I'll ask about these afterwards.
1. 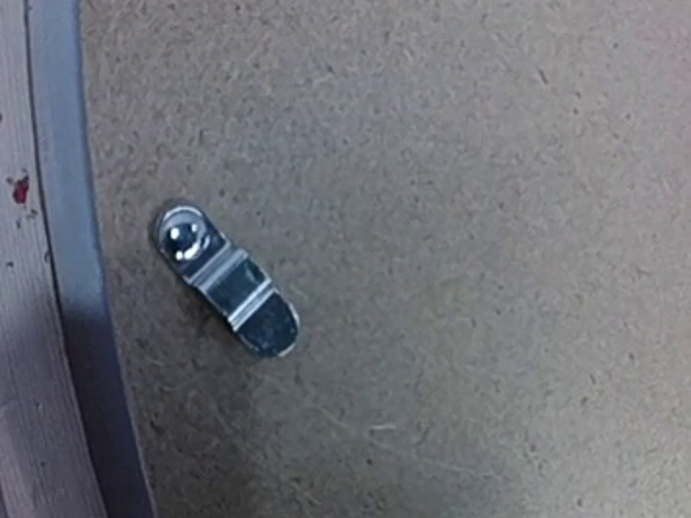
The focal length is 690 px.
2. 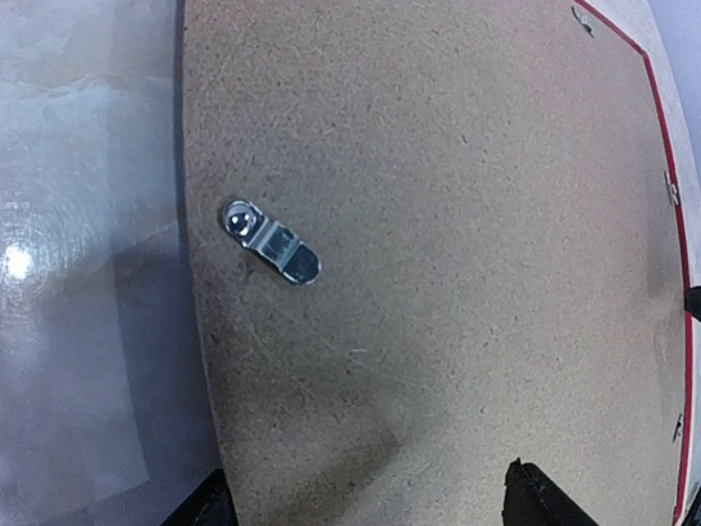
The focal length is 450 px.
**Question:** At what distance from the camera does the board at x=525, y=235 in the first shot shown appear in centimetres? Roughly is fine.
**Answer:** About 14 centimeters.

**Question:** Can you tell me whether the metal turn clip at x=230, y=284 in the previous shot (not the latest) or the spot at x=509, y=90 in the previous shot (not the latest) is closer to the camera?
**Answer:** The metal turn clip at x=230, y=284 in the previous shot (not the latest) is nearer the lens.

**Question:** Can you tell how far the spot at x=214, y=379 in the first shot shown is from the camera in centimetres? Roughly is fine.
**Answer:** Approximately 10 centimeters.

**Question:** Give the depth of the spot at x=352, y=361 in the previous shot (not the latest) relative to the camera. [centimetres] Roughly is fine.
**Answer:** I'd estimate 11 centimeters.

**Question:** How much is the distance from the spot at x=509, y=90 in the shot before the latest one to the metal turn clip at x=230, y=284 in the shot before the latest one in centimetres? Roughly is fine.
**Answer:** Straight line: 8 centimeters.

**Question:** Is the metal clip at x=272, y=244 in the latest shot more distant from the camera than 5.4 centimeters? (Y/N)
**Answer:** Y

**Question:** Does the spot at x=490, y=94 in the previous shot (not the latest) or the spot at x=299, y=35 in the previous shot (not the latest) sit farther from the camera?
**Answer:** The farther one is the spot at x=490, y=94 in the previous shot (not the latest).

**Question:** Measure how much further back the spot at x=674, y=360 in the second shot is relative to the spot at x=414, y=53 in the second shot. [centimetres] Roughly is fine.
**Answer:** About 13 centimeters further away.

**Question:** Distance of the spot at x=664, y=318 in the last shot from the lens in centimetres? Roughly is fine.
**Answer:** Roughly 26 centimeters from the viewpoint.

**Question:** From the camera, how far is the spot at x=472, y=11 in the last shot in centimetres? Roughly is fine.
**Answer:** The spot at x=472, y=11 in the last shot sits about 16 centimeters away.

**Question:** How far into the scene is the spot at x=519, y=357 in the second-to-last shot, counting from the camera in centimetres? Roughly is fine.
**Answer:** Close to 13 centimeters.

